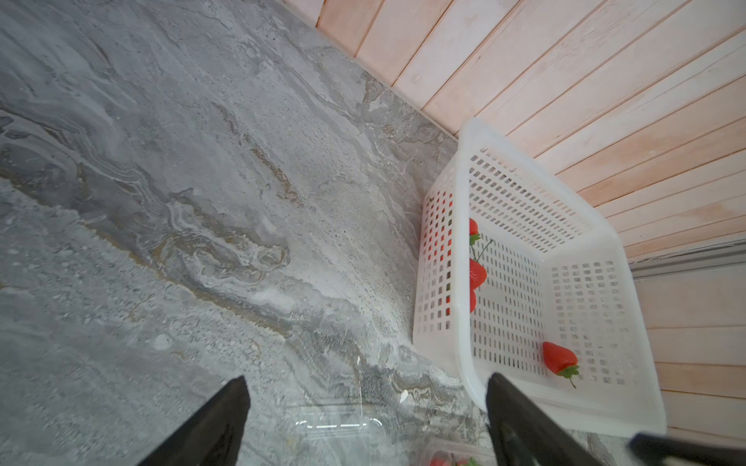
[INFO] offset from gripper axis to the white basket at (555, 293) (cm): 30.5 right; 17.6 down
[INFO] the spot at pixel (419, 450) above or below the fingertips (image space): below
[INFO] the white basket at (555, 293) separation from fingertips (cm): 44.6
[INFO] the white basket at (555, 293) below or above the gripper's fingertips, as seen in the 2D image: above
